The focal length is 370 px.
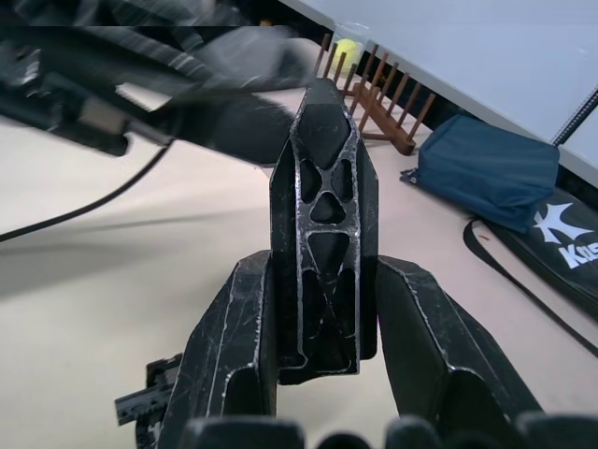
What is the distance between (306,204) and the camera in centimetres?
8.9

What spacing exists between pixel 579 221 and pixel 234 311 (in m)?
0.591

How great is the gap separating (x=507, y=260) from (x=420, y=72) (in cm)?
55.2

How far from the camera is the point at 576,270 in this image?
0.415 m

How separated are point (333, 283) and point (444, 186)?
0.435 m

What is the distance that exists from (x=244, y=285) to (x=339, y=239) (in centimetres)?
2.6

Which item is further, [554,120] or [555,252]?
[554,120]

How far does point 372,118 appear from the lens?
620mm

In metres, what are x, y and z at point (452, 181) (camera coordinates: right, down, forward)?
(0.196, -0.054, 0.472)

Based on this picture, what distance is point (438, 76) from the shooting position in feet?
2.669

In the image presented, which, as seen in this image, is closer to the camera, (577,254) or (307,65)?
(307,65)

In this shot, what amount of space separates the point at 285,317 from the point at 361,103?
0.614 meters

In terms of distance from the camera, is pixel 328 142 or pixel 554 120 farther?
pixel 554 120

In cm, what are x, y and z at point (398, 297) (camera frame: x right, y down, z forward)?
(2.0, 1.5, 7.5)

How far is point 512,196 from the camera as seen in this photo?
44.5cm

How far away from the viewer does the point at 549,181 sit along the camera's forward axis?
0.453m

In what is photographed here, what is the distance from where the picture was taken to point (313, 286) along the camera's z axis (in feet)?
0.283

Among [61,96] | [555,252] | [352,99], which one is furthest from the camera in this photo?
[352,99]

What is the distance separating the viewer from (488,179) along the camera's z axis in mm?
454

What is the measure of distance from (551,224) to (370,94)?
1.162ft

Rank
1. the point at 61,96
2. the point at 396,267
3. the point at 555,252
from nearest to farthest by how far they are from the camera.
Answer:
1. the point at 396,267
2. the point at 61,96
3. the point at 555,252

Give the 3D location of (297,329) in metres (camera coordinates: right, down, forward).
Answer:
(-0.001, 0.025, 0.086)

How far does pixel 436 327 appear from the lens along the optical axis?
0.213 feet
